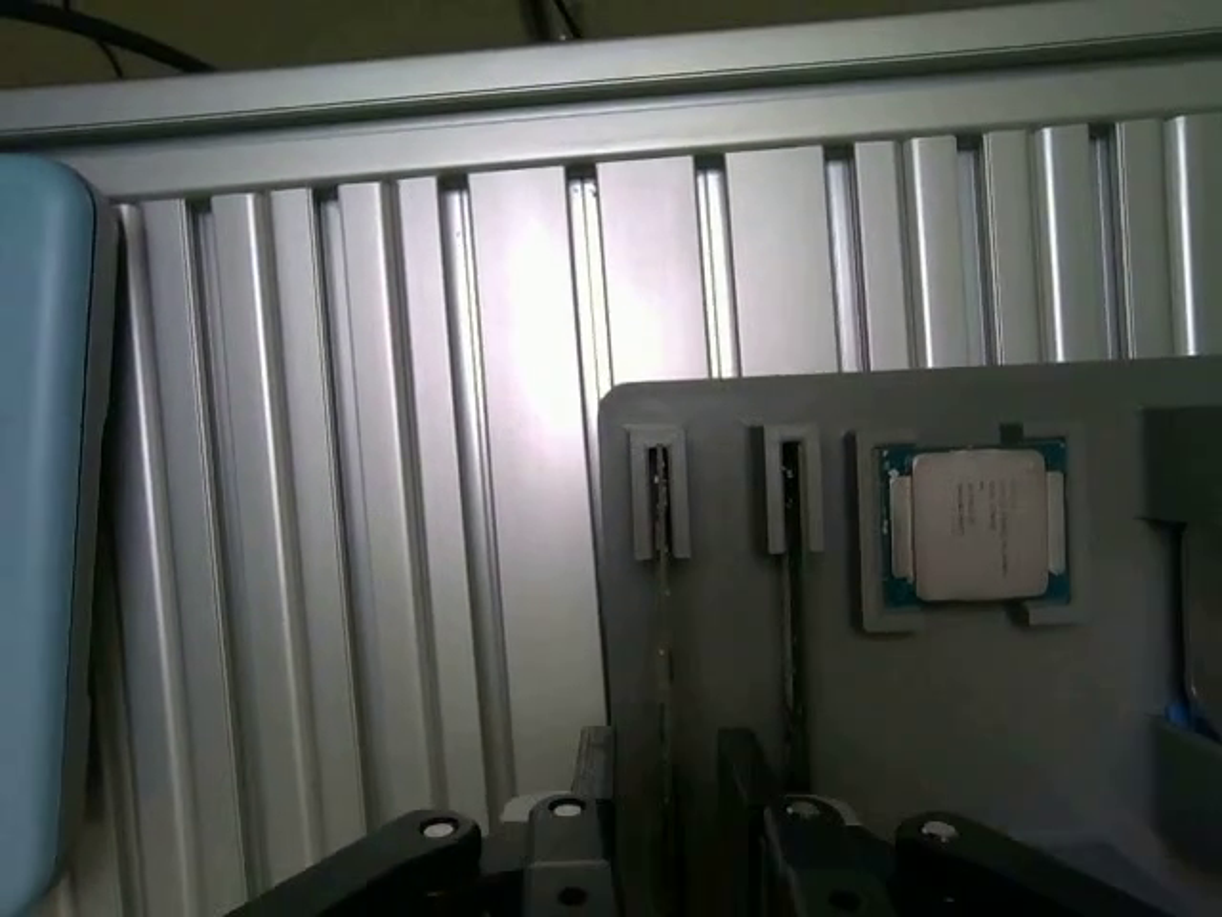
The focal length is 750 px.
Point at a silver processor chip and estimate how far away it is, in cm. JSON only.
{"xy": [978, 505], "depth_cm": 20.9}
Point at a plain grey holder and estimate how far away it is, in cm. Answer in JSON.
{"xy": [990, 717], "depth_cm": 22.3}
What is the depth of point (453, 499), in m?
0.234
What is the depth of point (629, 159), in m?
0.232
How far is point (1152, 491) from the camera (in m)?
0.217
